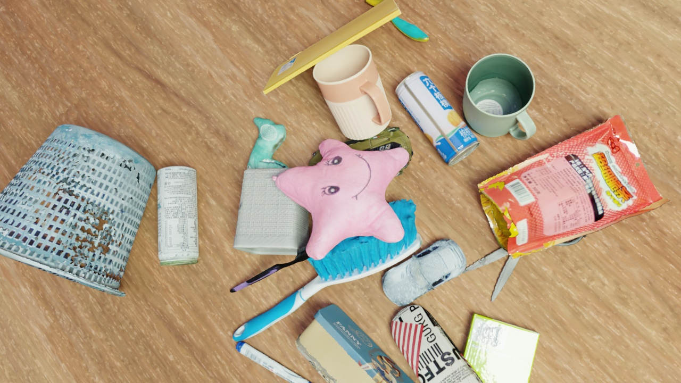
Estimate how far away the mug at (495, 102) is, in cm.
64.7
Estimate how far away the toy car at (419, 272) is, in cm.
66.7
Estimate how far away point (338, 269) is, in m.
0.65
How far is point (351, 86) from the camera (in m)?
0.63
